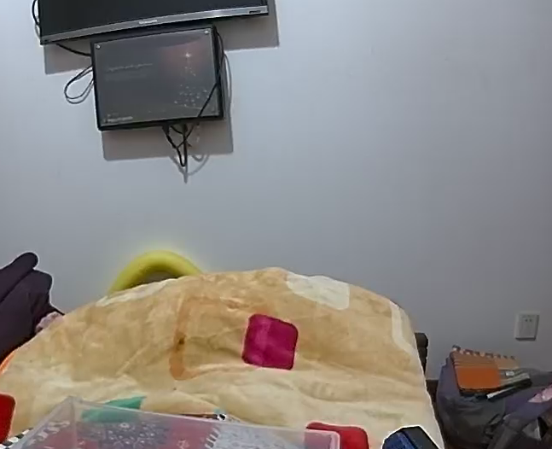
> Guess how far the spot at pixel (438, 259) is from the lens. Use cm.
166.7
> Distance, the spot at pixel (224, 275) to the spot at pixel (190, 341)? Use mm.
172
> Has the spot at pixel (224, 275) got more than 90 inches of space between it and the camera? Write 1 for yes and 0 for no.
0
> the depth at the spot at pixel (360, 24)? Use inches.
61.3
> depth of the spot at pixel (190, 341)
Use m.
0.821
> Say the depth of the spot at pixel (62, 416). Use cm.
42.6
